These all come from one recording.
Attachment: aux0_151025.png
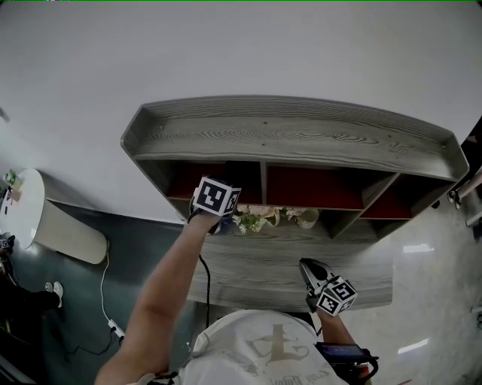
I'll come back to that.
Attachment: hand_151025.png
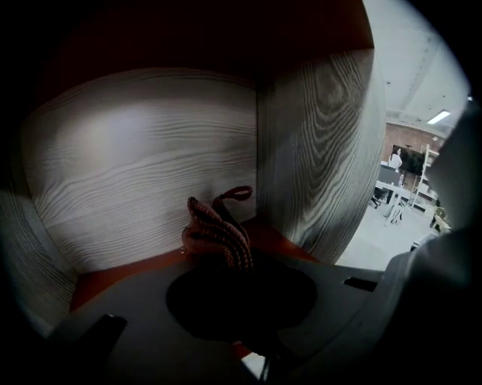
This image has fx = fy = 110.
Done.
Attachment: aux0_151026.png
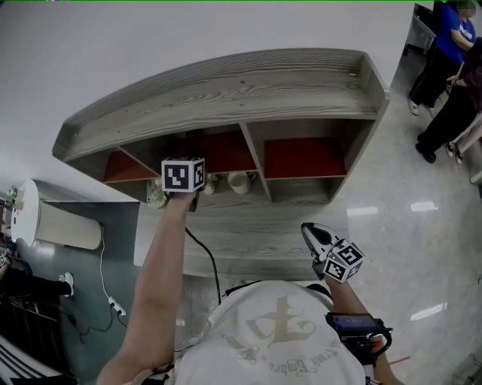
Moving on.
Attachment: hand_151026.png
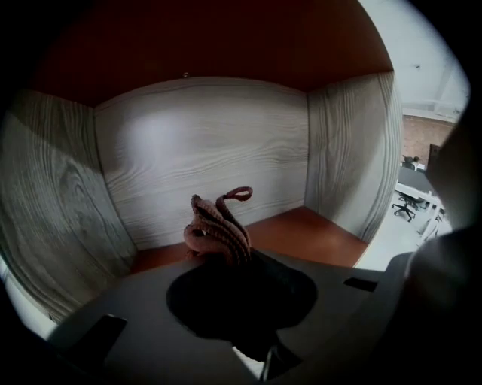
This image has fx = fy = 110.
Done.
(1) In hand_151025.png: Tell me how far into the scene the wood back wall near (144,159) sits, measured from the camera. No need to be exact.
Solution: It's about 84 millimeters away.
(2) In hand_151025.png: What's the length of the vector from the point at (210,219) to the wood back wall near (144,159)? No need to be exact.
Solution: I'd say 84 millimeters.
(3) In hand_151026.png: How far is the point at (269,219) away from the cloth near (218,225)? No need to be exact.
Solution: approx 110 millimeters
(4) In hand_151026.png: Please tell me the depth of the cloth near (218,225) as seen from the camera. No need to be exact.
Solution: The cloth near (218,225) sits about 93 millimeters away.
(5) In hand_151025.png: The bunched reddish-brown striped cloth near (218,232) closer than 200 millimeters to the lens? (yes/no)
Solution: yes
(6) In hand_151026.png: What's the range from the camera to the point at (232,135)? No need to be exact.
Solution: Its depth is about 124 millimeters.
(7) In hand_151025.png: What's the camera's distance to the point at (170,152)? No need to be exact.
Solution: Somewhere near 96 millimeters.
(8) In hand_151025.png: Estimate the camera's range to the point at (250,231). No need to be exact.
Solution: The camera is 163 millimeters from the point at (250,231).
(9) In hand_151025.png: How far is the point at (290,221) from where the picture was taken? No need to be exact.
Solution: Roughly 135 millimeters.
